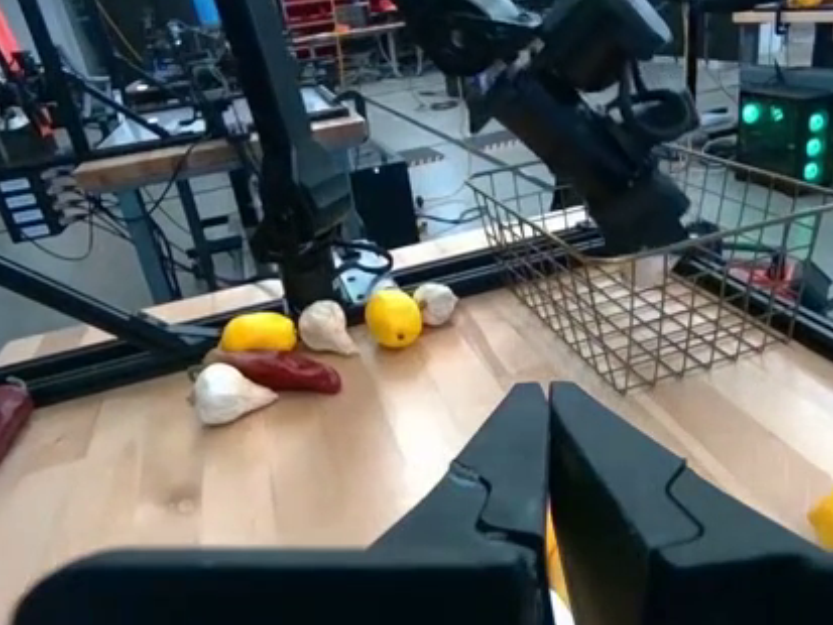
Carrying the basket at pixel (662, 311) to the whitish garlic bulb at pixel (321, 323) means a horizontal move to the left in the frame.
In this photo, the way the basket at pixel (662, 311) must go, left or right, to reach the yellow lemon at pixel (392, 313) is left.
